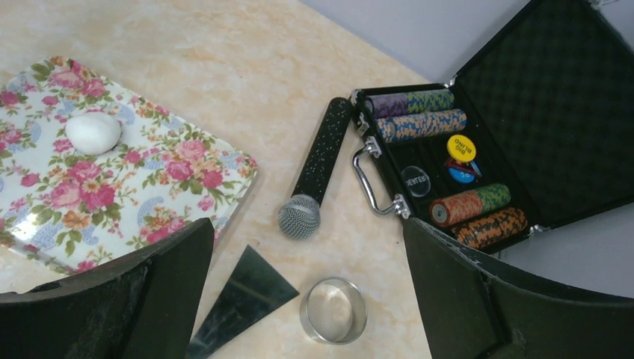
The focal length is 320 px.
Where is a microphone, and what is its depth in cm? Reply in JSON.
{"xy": [297, 215], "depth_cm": 37.0}
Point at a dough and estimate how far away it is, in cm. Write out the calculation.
Location: (93, 129)
Edges: (93, 112), (93, 155)
Size in the image = 155 - 112 = 43 px
Physical size ≈ 5.1 cm
Depth = focal length × physical size / size in the image = 320 × 5.1 / 43 = 38.0 cm
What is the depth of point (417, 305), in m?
0.42
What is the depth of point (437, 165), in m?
0.52
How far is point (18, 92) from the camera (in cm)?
37.6
